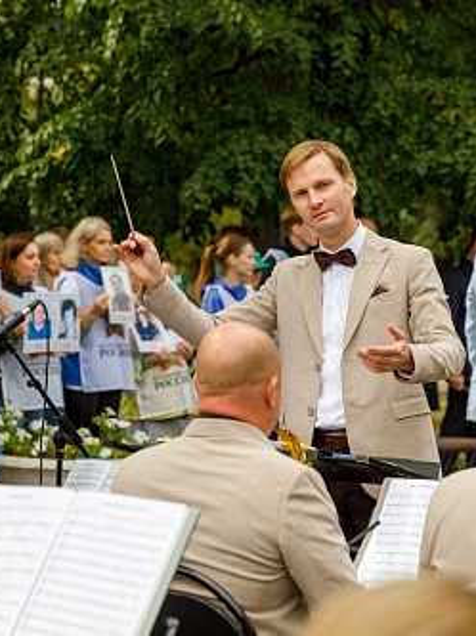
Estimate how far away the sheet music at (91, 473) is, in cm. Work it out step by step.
Opposite edges: (63, 486), (119, 462)
Real span: about 19.4 cm
Apparent span = sqrt((119 - 63)^2 + (486 - 462)^2) = 61 px
Focal length: about 1780 px
Distance from the camera = focal length * real span / apparent span = 1780 * 19.4 / 61 = 566.1 cm
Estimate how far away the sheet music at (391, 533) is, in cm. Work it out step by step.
Opposite edges: (402, 478), (377, 585)
Real span: about 31.8 cm
Apparent span = sqrt((402 - 377)^2 + (585 - 478)^2) = 110 px
Distance from the camera = focal length * real span / apparent span = 1780 * 31.8 / 110 = 514.6 cm
